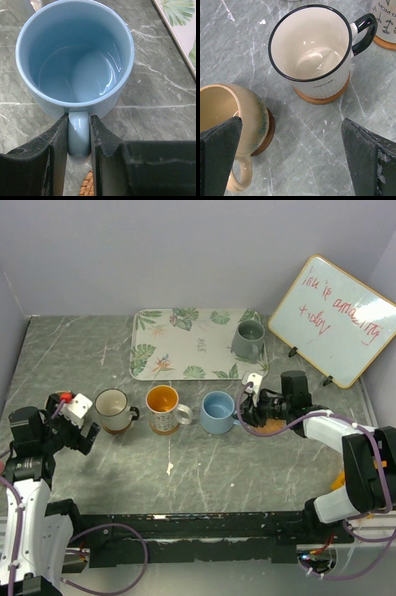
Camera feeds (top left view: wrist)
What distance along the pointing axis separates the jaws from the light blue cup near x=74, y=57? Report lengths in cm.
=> 7.5
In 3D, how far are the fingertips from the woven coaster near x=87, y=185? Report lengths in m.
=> 0.092
